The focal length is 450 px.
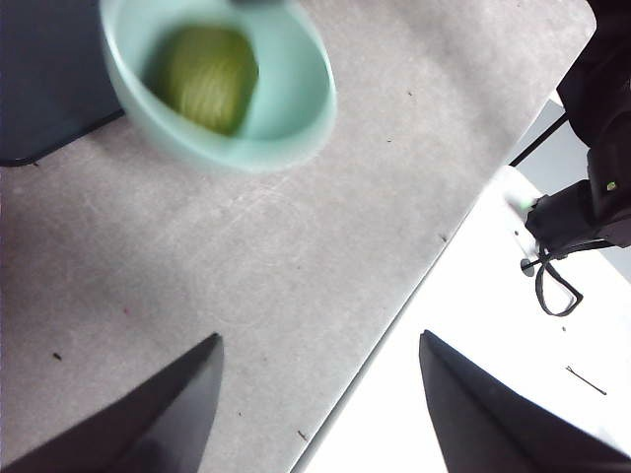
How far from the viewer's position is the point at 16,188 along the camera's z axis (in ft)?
0.914

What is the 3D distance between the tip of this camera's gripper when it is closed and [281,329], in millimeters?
209

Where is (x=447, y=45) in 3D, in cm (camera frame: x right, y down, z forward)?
(14.8, -22.8, 53.6)

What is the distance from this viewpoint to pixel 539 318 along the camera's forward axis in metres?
0.448

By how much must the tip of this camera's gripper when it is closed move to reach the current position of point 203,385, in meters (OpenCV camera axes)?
(-0.028, 0.005, -0.020)

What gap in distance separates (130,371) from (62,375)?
0.036 metres

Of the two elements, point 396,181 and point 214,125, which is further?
point 396,181

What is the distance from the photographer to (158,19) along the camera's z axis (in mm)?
254

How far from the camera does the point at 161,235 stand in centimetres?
30.9

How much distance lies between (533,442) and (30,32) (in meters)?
0.379

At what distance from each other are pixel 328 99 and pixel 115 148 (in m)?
0.153

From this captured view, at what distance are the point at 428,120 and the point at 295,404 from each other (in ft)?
1.047

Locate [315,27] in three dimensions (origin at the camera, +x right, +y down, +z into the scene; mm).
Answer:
(-8, -209, 446)

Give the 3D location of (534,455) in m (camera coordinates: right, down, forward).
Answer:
(0.032, 0.033, 0.068)

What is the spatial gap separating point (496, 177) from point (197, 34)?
0.356m

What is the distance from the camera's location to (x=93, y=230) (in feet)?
0.954

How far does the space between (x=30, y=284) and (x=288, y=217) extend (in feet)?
0.585

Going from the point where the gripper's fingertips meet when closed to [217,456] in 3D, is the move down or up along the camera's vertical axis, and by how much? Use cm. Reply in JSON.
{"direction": "down", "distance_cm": 10.7}

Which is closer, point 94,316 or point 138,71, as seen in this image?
point 138,71

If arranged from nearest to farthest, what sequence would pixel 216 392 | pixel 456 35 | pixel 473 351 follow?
pixel 216 392
pixel 473 351
pixel 456 35

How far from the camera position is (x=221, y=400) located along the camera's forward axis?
292 mm

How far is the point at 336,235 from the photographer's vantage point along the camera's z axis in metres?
0.375

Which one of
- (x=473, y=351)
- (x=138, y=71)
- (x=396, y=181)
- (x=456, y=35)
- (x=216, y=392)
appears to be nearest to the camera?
(x=216, y=392)

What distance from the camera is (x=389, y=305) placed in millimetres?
375

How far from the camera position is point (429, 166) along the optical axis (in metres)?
0.454

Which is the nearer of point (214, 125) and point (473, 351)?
point (214, 125)

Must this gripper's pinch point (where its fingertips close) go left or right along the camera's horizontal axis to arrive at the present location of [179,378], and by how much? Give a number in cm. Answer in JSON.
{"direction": "left", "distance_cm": 3.1}
